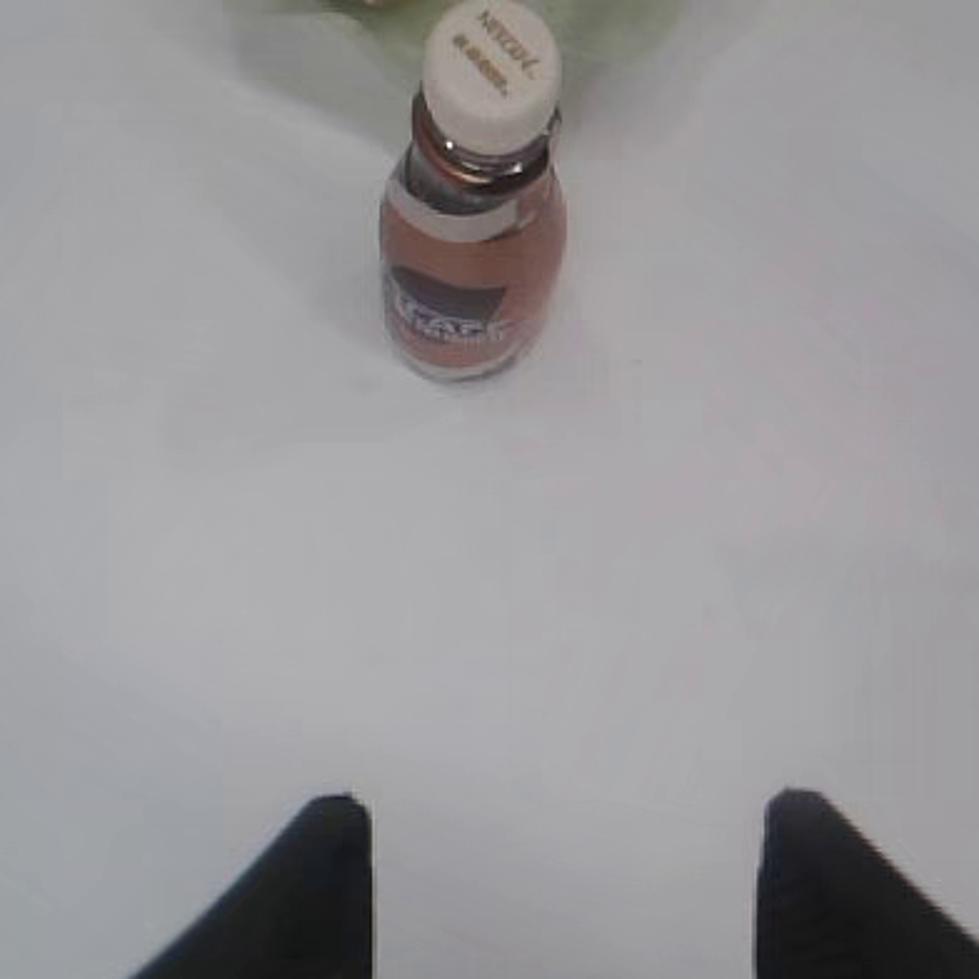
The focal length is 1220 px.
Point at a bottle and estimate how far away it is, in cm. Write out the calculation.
Pixel: (473, 206)
Edge pixels: (385, 189), (560, 189)
Size in the image = 560 - 385 = 175 px
Actual size ≈ 5.0 cm
Depth = focal length × actual size / size in the image = 1220 × 5.0 / 175 = 34.9 cm
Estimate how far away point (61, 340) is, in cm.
42.9
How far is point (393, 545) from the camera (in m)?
0.43
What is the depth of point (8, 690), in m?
0.41
